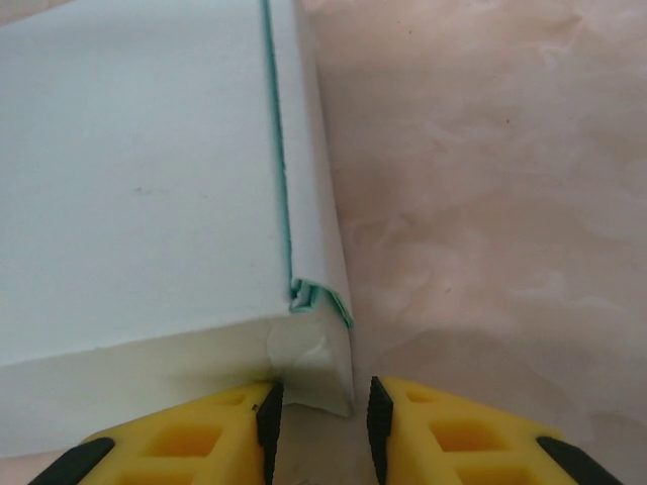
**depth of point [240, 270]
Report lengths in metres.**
Its depth is about 0.071m.

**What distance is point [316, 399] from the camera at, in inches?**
Around 3.7in.

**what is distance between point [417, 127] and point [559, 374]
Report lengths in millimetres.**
Somewhere around 78mm.

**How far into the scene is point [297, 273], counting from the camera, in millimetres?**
It's roughly 70mm from the lens.

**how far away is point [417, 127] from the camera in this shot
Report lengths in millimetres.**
That's 123mm.

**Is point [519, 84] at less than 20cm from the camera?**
yes

